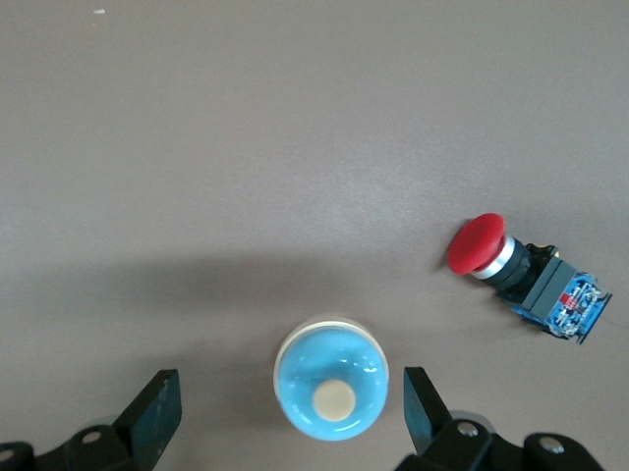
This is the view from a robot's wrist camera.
When a scanner sweeps this picture from top to bottom, does it reach the bell at pixel (329, 391) later than the red button at pixel (480, 245)?

Yes

Which is nearer the left edge of the frame, the red button at pixel (480, 245) or the bell at pixel (329, 391)?

The bell

If the robot turns its camera a little to the left, does the red button at pixel (480, 245) move toward the middle of the view?

No

